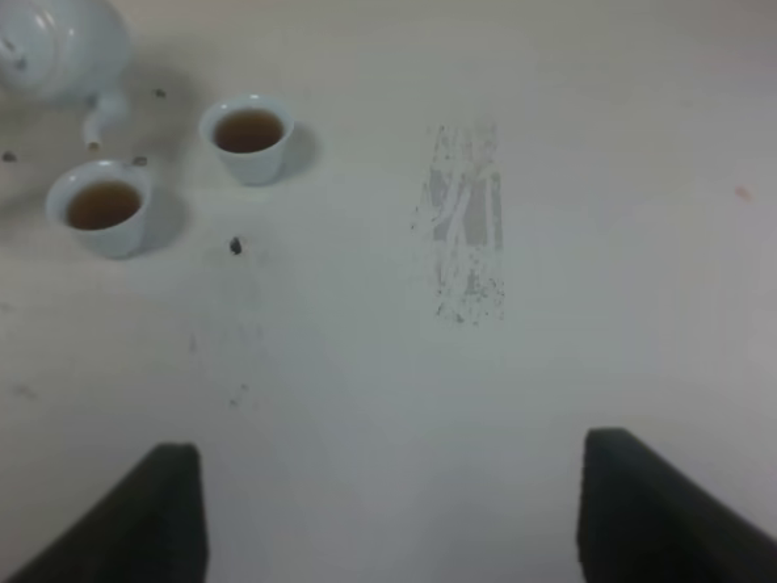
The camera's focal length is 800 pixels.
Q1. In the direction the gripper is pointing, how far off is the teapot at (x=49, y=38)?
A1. 327 millimetres

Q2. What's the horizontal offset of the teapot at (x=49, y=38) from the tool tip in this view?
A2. left: 150 millimetres

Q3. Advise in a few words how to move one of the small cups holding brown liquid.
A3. Keep it upright and move slowly.

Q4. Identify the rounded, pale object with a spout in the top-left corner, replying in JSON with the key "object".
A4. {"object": "teapot"}

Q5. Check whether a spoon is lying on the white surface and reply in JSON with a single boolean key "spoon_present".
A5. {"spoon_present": false}

